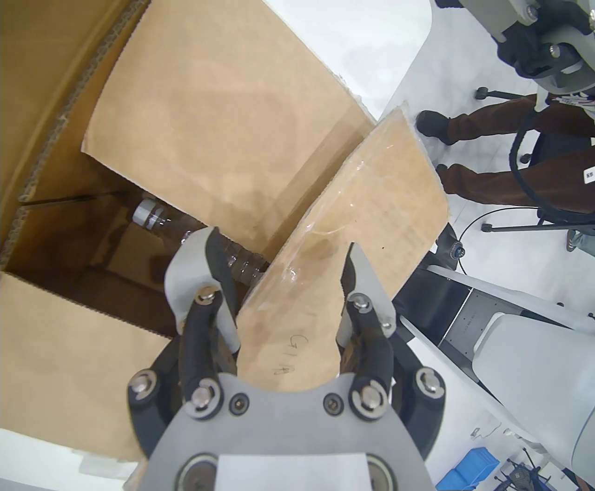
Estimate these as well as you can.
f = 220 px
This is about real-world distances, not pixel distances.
What's the spatial distance between the spot at 438,413 and the spot at 321,266?
=> 99 mm
For this image, determine the depth of the spot at 438,413.
=> 63 mm
From where this photo was taken, how far away is the spot at 103,440?
=> 141 mm
From this vantage point, how far off is the spot at 308,36?
=> 255 mm
What is the distance between the camera and the spot at 479,92?
=> 1008 mm
Is the spot at 349,341 out past 40 mm from the camera? Reply YES or NO.
=> YES
Can you tell me which is farther away, the spot at 321,266 or the spot at 464,95?
=> the spot at 464,95
